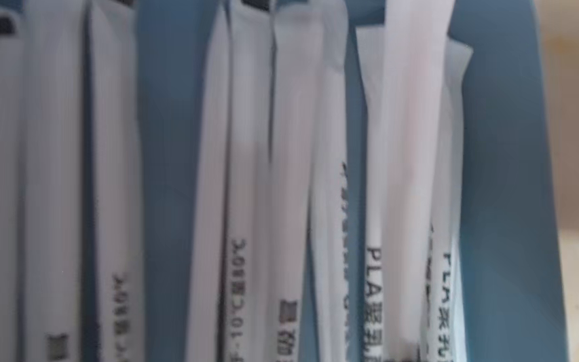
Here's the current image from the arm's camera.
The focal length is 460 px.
1. Find the depth of the point at (x=205, y=157).
[A] 0.14 m [B] 0.24 m [C] 0.08 m
[A]
2. More than 0.3 m between the camera and the point at (x=156, y=32)?
[A] Yes [B] No
[B]
3. How far from the camera would you say the point at (x=23, y=199) is?
[A] 0.13 m [B] 0.06 m [C] 0.26 m [D] 0.03 m
[A]
4. Check whether the distance from the camera to the point at (x=161, y=274) is below 0.2 m.
[A] No [B] Yes
[B]
5. Give the depth of the point at (x=521, y=5) relative to the camera.
[A] 0.08 m [B] 0.13 m
[B]
6. Estimate the camera's range to the point at (x=102, y=227).
[A] 0.28 m [B] 0.13 m [C] 0.06 m
[B]
7. Distance of the point at (x=205, y=157) relative to the point at (x=161, y=274)?
[A] 0.05 m [B] 0.03 m [C] 0.02 m
[B]
